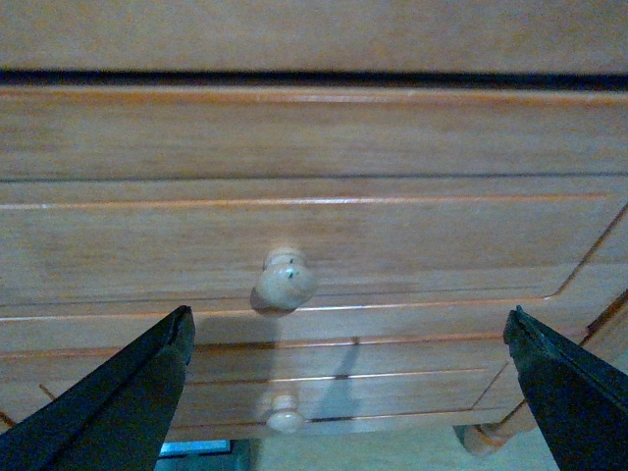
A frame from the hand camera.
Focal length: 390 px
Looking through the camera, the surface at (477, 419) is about 312 millimetres away.
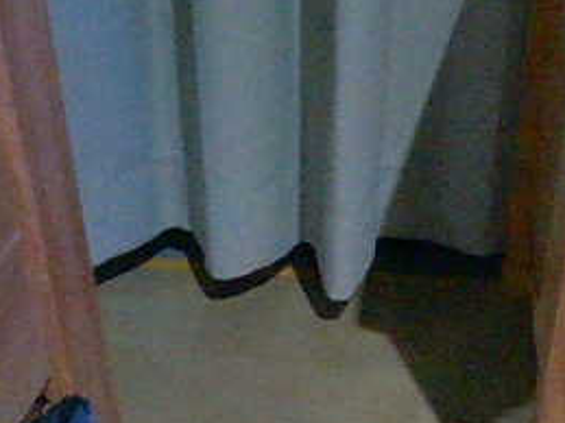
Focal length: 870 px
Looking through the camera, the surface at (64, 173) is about 532 millimetres away.
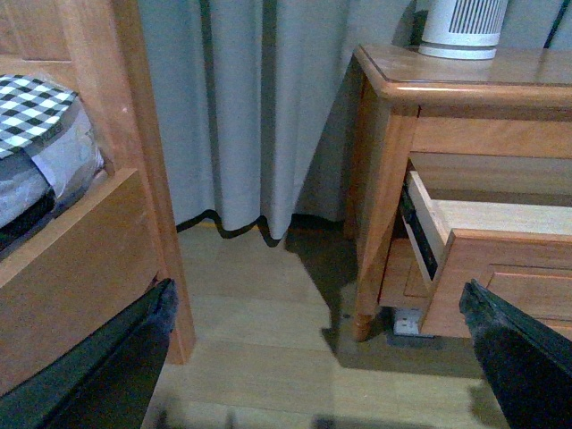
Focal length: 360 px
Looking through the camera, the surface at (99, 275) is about 379 millimetres away.
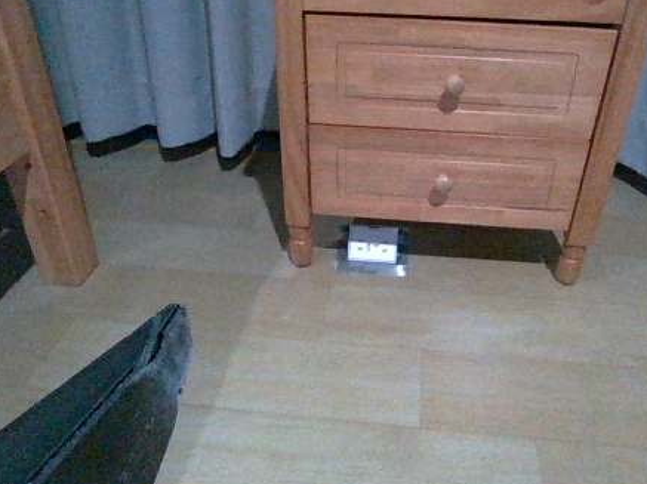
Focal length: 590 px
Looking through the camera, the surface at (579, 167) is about 747 millimetres away.
